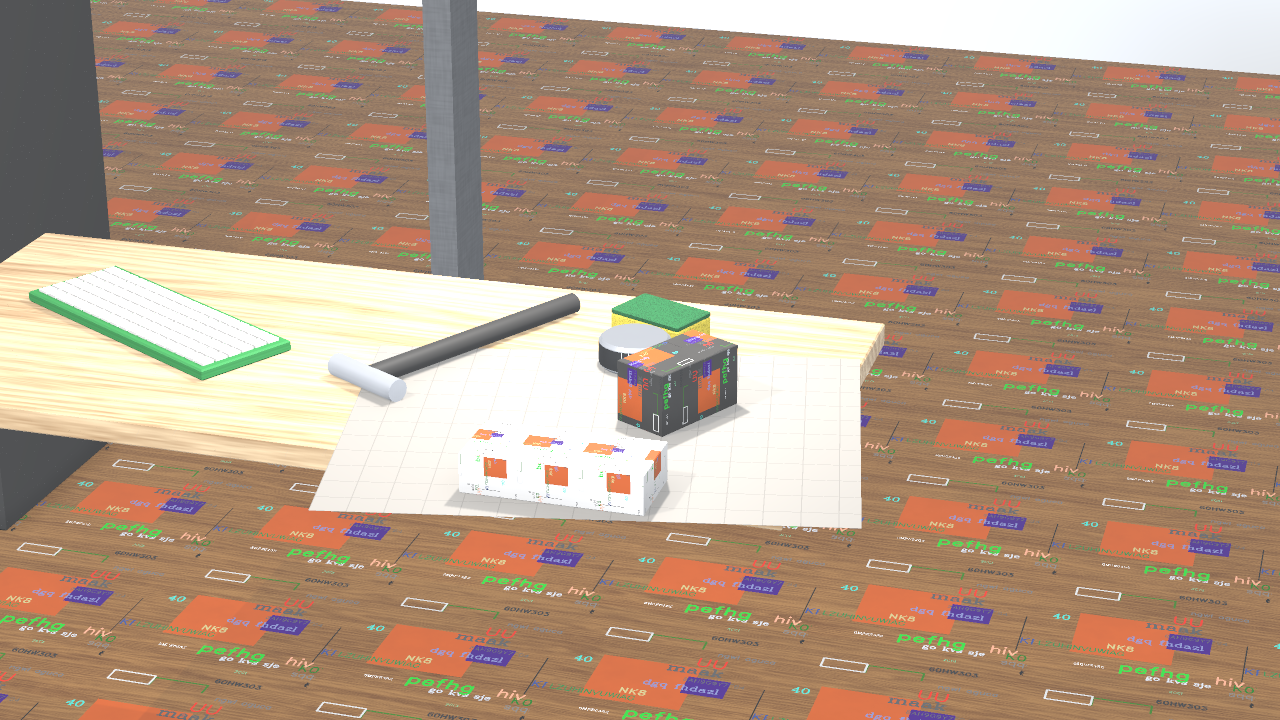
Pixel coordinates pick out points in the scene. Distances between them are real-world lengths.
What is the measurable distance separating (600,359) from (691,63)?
427.0cm

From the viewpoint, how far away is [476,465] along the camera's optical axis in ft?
8.901

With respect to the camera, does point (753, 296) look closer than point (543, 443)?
No

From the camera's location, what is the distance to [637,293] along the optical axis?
560.7 centimetres

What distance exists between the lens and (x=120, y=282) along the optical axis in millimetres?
3250

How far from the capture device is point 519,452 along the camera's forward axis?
2715mm

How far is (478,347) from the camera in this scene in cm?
308.6

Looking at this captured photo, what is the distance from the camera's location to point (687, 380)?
286.6 cm

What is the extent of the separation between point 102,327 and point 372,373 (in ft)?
1.263

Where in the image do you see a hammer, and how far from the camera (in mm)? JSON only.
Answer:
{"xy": [445, 348], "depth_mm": 3044}

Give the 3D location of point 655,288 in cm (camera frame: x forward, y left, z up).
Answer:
(563.4, -3.4, 15.5)

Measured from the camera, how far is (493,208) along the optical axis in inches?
240.64

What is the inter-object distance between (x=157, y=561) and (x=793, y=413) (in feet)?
6.065

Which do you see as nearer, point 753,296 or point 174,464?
point 174,464

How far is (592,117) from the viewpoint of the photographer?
22.192 ft

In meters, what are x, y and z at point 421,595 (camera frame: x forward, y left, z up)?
(4.334, 0.365, -0.393)

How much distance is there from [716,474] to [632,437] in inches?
3.97

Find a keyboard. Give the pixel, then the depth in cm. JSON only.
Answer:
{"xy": [160, 322], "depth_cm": 312.7}

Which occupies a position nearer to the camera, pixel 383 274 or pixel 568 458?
pixel 568 458
